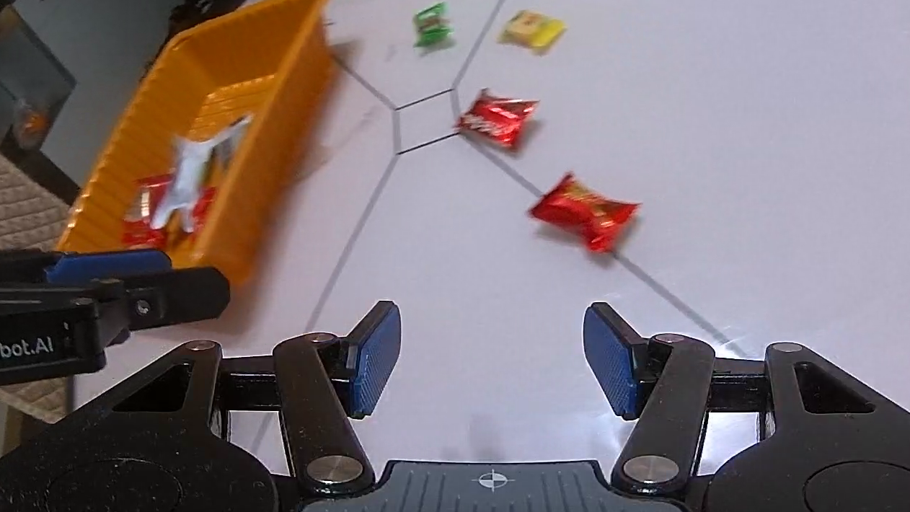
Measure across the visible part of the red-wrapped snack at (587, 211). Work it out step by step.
Real size ~ 4.1 cm
Edge pixels: (552, 190), (621, 231)
Size in the image = sqrt((621 - 552)**2 + (231 - 190)**2) = 80 px
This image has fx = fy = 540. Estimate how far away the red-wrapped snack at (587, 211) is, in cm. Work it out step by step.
Distance from the camera = focal length * real size / size in the image = 540 * 4.1 / 80 = 27.7 cm
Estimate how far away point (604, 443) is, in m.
0.214
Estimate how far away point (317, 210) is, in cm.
35.3
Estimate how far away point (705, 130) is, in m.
0.293
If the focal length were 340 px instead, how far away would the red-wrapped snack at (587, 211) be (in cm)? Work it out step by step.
Distance from the camera = focal length * real size / size in the image = 340 * 4.1 / 80 = 17.4 cm
